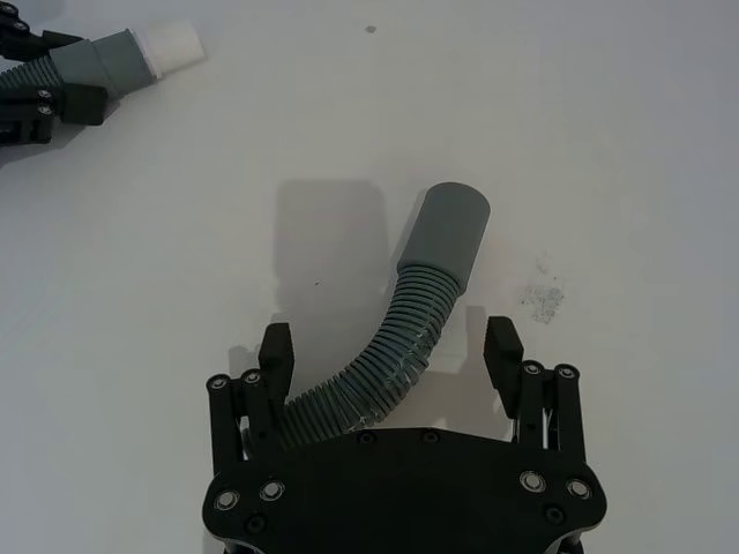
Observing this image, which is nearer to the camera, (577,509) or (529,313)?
(577,509)

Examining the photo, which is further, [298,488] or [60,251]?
[60,251]

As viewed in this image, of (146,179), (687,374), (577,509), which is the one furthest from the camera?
(146,179)

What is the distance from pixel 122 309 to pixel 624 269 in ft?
0.65

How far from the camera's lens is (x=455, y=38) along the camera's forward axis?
0.719 ft

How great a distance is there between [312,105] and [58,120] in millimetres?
117

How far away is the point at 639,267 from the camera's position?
177 mm

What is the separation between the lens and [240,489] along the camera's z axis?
10.3 centimetres

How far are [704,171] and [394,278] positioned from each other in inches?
5.59

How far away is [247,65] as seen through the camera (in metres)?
0.21

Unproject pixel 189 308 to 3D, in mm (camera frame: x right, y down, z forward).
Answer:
(-71, 13, 177)

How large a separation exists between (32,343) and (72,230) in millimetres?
48

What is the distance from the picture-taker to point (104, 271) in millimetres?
182

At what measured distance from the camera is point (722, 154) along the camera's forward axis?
195mm

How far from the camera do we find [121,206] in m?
0.19

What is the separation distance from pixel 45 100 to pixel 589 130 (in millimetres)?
232

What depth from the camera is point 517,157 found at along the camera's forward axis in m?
0.20

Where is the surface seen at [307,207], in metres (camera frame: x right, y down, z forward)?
(-0.027, -0.029, 0.189)

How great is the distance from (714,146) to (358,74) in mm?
161

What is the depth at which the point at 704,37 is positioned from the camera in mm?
217

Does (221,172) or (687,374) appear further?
(221,172)

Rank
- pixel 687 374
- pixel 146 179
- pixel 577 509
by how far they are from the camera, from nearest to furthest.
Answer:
pixel 577 509 → pixel 687 374 → pixel 146 179

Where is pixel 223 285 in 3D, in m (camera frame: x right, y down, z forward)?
(-0.059, 0.004, 0.180)
